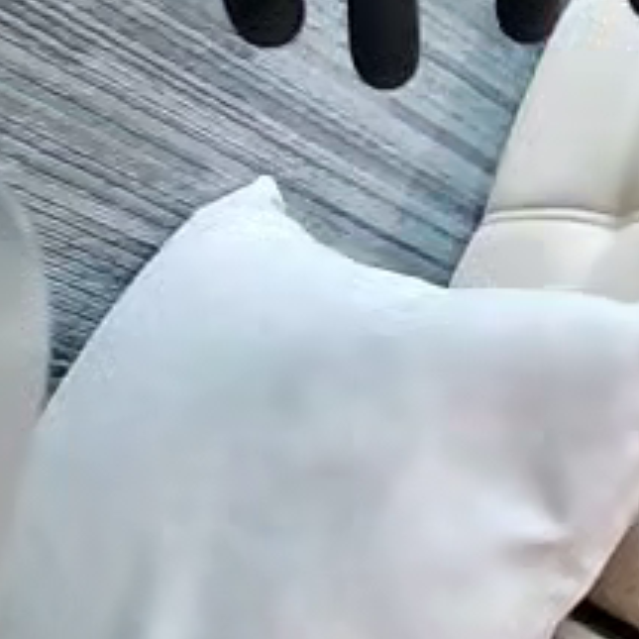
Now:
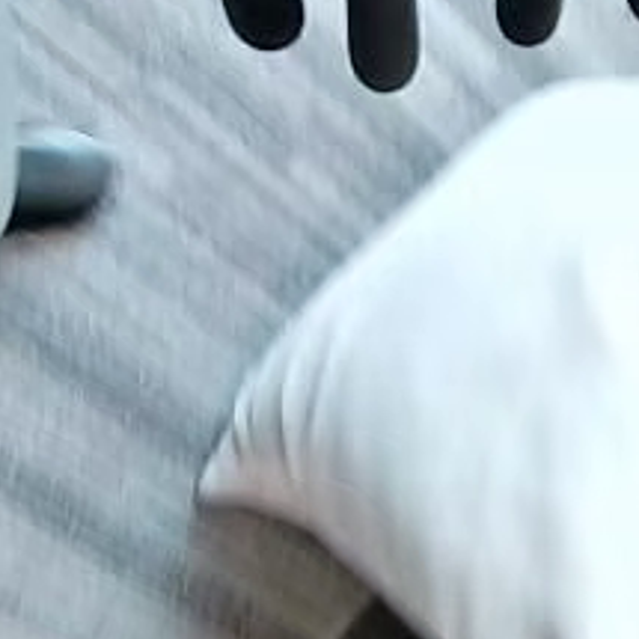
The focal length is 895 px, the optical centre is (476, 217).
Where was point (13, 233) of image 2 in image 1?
out of view
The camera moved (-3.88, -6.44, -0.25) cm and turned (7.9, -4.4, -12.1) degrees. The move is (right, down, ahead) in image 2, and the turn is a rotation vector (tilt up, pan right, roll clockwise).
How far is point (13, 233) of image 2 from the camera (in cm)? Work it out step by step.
Same point in image 1: out of view, so can't triangulate
Depth by eye ≈ 56.2 cm
